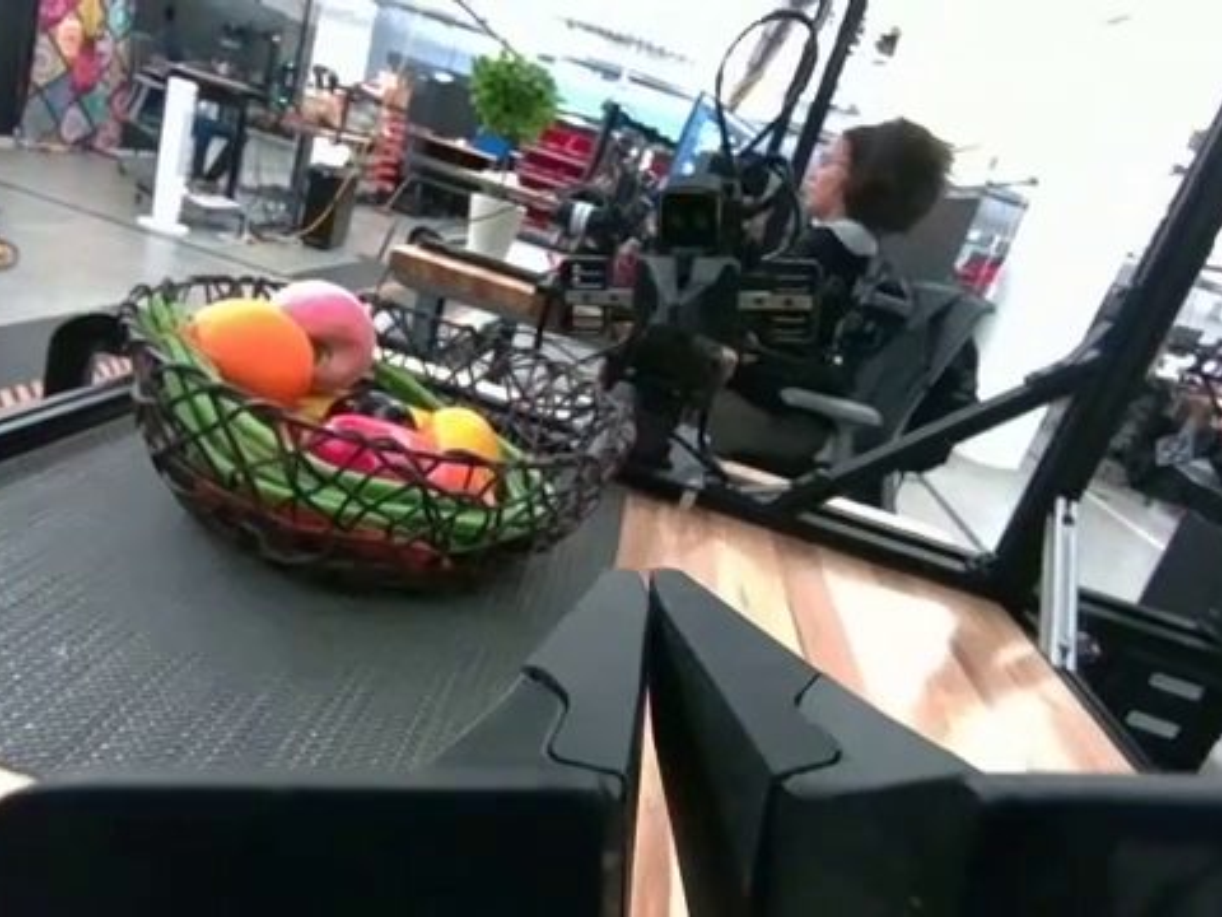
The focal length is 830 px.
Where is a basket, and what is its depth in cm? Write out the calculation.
Location: (370, 526)
Edges: (134, 390), (603, 488)
Size in the image = √((603 − 134)² + (488 − 390)²) = 479 px
Physical size ≈ 25.8 cm
Distance = focal length × physical size / size in the image = 830 × 25.8 / 479 = 44.7 cm
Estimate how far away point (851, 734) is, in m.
0.064
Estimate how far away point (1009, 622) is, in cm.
72.1
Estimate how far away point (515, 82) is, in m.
1.827
